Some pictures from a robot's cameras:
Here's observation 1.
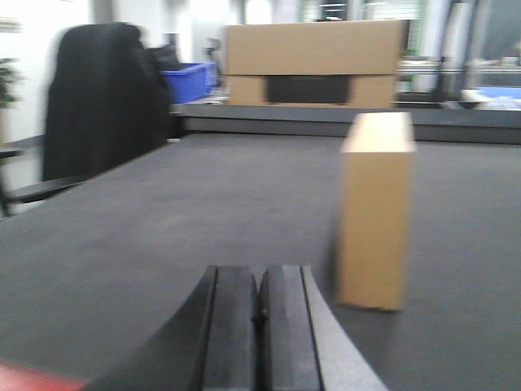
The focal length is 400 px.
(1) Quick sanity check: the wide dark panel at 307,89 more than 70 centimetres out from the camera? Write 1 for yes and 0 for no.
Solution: 1
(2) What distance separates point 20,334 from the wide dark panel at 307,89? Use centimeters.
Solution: ~92.2 centimetres.
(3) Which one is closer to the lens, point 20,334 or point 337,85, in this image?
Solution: Point 20,334.
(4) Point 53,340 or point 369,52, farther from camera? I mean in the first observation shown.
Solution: Point 369,52.
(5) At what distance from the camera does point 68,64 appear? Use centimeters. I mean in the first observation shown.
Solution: ~136.9 centimetres.
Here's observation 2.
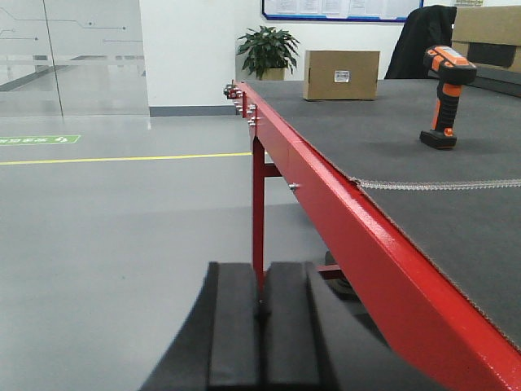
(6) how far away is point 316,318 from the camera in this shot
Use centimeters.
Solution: ~9.3 centimetres.
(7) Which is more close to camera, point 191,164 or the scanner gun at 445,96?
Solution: The scanner gun at 445,96.
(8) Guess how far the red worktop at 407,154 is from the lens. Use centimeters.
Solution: ~74.0 centimetres.
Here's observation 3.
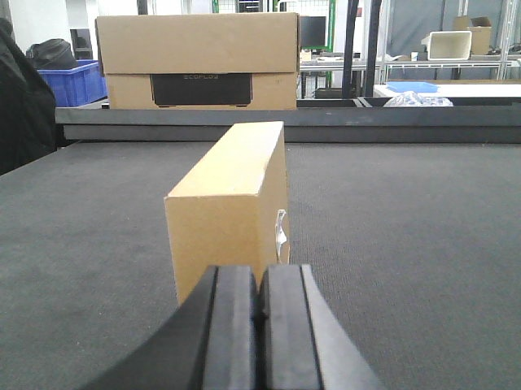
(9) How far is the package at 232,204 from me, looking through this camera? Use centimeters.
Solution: ~20.3 centimetres.
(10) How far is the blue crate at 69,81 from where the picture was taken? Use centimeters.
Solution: ~159.0 centimetres.
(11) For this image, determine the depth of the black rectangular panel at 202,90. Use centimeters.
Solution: ~97.0 centimetres.
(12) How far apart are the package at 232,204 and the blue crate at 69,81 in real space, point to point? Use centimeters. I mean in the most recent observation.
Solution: ~160.0 centimetres.
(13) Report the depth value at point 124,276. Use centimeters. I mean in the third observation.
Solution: ~42.8 centimetres.
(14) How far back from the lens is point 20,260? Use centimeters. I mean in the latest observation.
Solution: ~46.7 centimetres.
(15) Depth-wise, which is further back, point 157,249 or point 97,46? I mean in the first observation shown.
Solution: Point 97,46.
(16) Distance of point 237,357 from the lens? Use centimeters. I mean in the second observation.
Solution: ~8.1 centimetres.
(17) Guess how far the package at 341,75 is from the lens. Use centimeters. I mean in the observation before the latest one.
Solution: ~103.3 centimetres.
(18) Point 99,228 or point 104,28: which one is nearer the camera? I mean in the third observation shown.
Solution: Point 99,228.
